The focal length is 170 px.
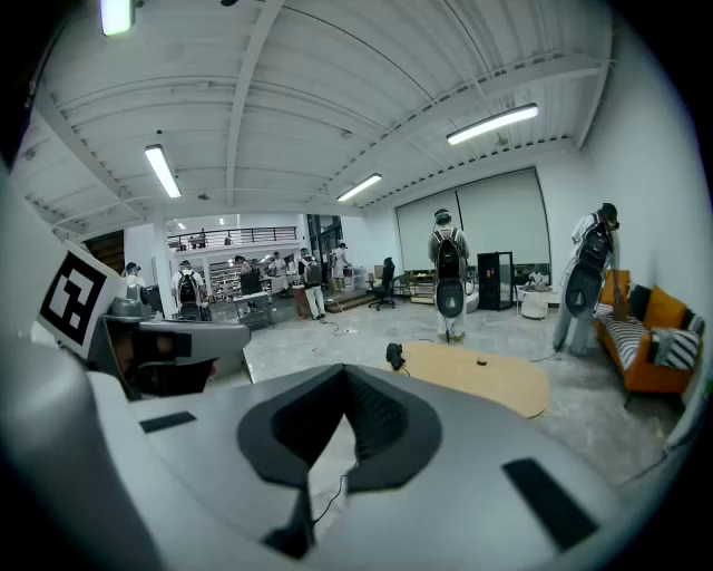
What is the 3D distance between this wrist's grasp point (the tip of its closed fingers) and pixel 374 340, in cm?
233.3

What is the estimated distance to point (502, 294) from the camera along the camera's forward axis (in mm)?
2377

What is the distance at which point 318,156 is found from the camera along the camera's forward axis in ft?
7.261

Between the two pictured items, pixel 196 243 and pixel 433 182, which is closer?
pixel 433 182

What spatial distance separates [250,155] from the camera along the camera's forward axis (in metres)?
1.786

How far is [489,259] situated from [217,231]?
8.532 m

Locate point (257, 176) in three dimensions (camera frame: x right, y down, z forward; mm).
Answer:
(-1496, -1835, 2353)

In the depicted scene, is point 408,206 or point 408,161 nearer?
point 408,161

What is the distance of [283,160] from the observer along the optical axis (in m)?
2.106

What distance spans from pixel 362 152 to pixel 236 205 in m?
2.677

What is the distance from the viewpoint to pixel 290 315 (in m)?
3.956

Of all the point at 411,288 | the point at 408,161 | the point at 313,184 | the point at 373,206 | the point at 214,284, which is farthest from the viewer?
the point at 214,284

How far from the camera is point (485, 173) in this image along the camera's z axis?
2381 millimetres

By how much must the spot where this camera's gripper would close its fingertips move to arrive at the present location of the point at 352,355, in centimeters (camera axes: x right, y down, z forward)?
(7.5, 80.1, 187.7)

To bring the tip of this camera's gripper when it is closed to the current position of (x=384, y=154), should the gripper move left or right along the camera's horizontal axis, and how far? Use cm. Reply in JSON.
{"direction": "right", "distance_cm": 61.9}

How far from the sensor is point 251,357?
213.3cm

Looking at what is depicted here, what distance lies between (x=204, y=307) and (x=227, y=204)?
6.846ft

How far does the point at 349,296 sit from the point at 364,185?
2767 millimetres

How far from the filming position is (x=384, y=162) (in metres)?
2.563

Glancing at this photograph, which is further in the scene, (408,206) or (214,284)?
(214,284)

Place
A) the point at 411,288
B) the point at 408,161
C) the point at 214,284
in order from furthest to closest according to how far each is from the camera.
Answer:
1. the point at 214,284
2. the point at 411,288
3. the point at 408,161

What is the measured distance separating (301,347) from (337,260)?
10.182 ft

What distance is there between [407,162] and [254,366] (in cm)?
409.9

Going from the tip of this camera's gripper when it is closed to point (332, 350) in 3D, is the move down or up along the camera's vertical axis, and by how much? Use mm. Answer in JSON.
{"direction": "down", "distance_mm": 813}

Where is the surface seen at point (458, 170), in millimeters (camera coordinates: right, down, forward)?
(2325, -2418, 2734)

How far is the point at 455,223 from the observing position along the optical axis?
3.286 meters

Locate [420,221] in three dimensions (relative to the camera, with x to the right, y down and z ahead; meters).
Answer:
(1.876, -1.646, 3.947)
